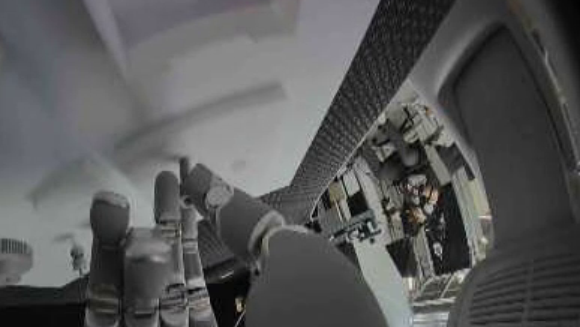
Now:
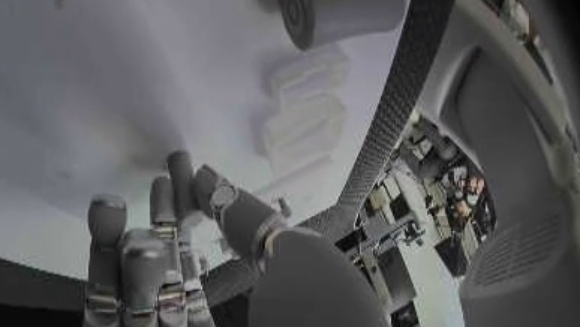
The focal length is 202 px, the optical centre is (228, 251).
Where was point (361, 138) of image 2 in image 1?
[323, 118]
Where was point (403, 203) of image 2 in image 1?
[362, 200]
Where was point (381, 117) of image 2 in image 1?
[352, 96]
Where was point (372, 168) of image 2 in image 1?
[333, 160]
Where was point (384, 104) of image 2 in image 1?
[359, 77]
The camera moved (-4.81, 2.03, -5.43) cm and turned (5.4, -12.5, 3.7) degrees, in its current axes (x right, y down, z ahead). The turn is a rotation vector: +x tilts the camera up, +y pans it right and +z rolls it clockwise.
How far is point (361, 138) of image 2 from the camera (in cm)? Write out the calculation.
In image 1: (323, 118)
Lens distortion: too large to triangulate
Estimated depth ≈ 19.4 cm
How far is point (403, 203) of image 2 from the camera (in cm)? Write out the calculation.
In image 1: (362, 200)
Lens distortion: too large to triangulate
Estimated depth ≈ 106.3 cm
